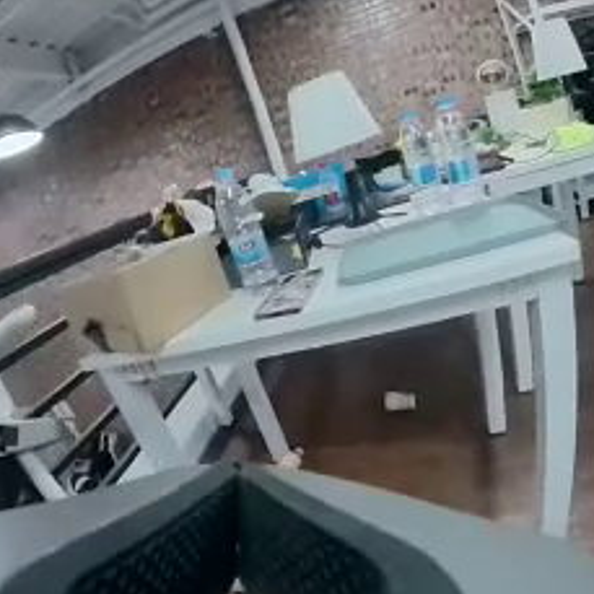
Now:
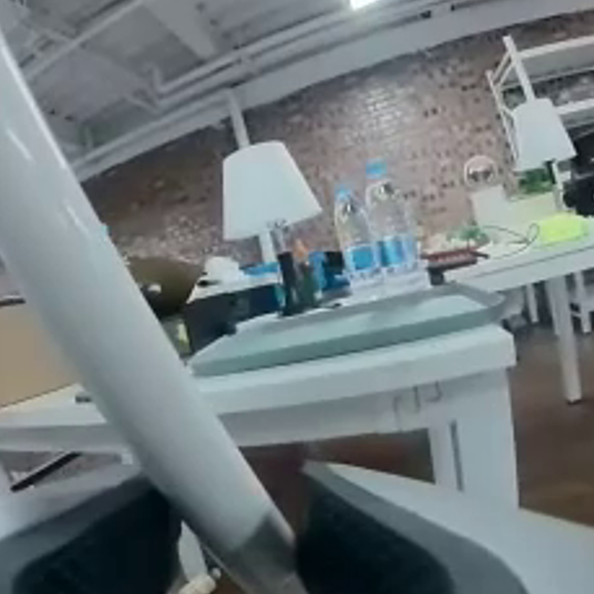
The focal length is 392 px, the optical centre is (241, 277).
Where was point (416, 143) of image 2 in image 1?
[415, 38]
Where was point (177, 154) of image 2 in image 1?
[169, 68]
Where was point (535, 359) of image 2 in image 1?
hidden
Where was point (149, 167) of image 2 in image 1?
[141, 85]
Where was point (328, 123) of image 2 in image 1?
[324, 22]
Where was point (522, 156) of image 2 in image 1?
[539, 70]
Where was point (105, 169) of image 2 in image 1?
[95, 94]
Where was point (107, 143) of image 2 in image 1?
[94, 67]
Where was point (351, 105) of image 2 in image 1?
[347, 2]
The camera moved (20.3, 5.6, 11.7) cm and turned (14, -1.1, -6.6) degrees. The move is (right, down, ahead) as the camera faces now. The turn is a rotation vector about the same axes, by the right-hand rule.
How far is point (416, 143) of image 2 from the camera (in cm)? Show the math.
In image 1: (415, 38)
Lens distortion: too large to triangulate
Estimated depth ~ 284.5 cm
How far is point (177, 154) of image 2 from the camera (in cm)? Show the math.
In image 1: (169, 68)
Lens distortion: too large to triangulate
Estimated depth ~ 364.4 cm
